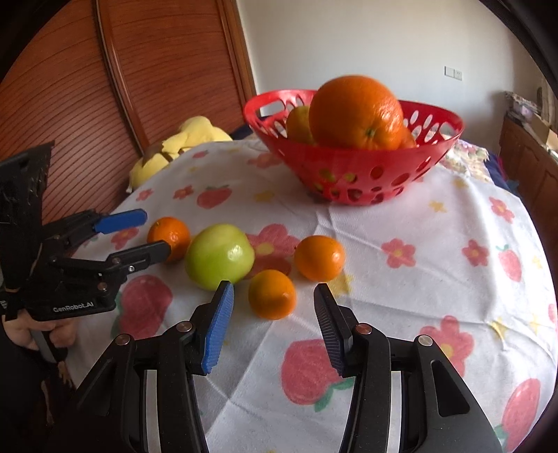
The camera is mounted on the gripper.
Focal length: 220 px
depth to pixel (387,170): 13.8 cm
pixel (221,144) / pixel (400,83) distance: 181.4 cm
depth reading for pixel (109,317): 15.9 cm
